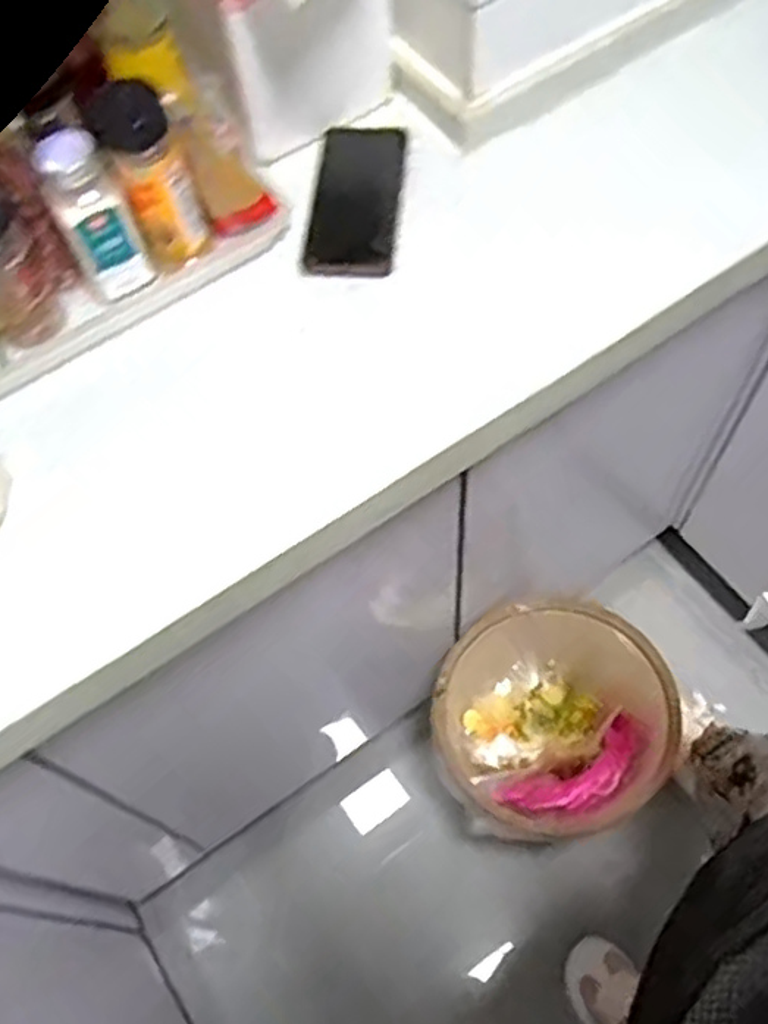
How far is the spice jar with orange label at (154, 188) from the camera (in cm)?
65.5
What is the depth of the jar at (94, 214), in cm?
65.2
